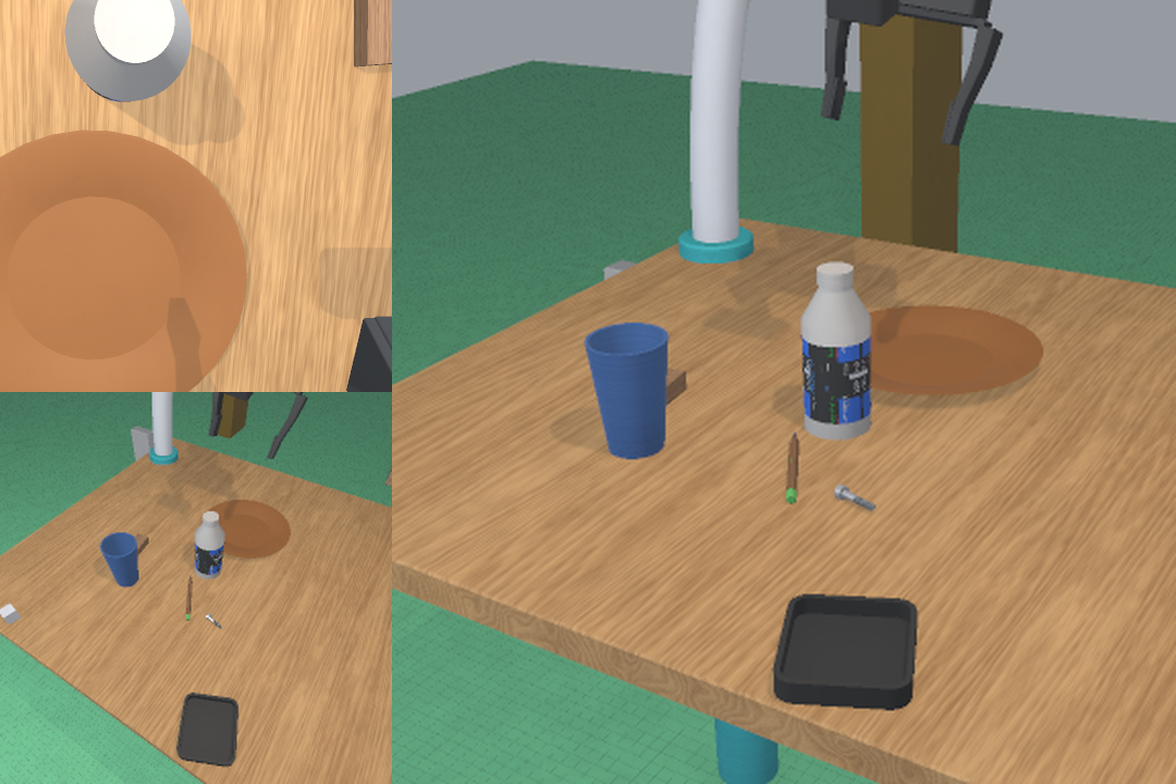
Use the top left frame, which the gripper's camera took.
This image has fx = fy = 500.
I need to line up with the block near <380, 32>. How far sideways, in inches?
6.0 inches right to line up with the block near <380, 32>.
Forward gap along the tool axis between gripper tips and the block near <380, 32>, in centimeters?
About 25.7 centimeters along the axis.
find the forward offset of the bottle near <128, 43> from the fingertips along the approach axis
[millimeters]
The bottle near <128, 43> is 114 millimeters ahead.
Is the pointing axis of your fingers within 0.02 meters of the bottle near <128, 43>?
No
